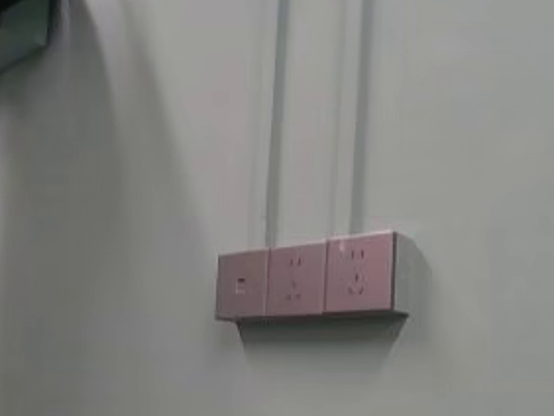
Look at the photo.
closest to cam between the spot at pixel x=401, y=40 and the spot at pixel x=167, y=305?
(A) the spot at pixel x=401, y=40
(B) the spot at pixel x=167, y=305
A
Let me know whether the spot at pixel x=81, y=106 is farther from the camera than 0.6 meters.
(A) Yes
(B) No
A
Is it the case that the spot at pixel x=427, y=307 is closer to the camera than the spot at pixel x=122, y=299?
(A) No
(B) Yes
B
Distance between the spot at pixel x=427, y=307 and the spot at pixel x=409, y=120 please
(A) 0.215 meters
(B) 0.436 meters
A
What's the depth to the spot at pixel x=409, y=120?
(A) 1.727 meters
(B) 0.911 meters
B
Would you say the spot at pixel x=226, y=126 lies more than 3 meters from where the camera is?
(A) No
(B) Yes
A
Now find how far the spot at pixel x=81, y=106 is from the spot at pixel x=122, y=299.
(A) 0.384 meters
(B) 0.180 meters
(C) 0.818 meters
A
